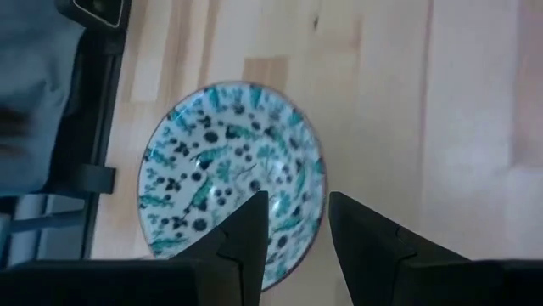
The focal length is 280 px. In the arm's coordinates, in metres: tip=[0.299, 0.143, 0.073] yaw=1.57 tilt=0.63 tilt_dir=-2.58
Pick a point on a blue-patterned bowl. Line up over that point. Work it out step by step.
Blue-patterned bowl: at (232, 147)
Where the gripper would land: (315, 201)
Offset right in the picture ≈ -0.068 m
Offset up in the picture ≈ 0.039 m
Picture right, in the arm's axes = (cos(yaw), sin(yaw)) = (cos(1.57), sin(1.57)) = (0.001, 1.000)
Picture up, in the arm's axes = (-sin(yaw), cos(yaw)) = (-1.000, 0.001)
Move = offset right × picture right + offset up × picture up = -0.068 × (0.001, 1.000) + 0.039 × (-1.000, 0.001) = (-0.039, -0.068) m
Target = tip + move = (0.299, 0.143) + (-0.039, -0.068) = (0.260, 0.075) m
Length of the move = √((-0.039)² + (-0.068)²) = 0.078 m
Lined up before moving (within 0.02 m)? 0.078 ≥ 0.02, so no
